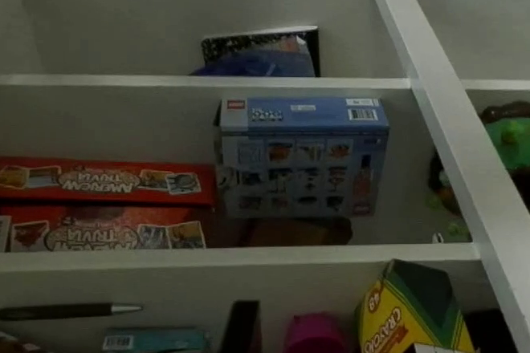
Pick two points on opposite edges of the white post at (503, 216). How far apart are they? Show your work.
Physical size: about 5.1 cm
Opposite edges: (470, 230), (526, 207)
Size in pixels = sqrt((526 - 470)^2 + (230 - 207)^2) = 61 px
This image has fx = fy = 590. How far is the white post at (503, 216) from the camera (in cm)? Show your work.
Depth = focal length * physical size / size in pixels = 590 * 5.1 / 61 = 49.3 cm
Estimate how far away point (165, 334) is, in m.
0.508
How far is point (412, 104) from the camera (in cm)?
68.1
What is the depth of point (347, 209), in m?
0.732
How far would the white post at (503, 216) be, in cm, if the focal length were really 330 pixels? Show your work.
Depth = focal length * physical size / size in pixels = 330 * 5.1 / 61 = 27.6 cm
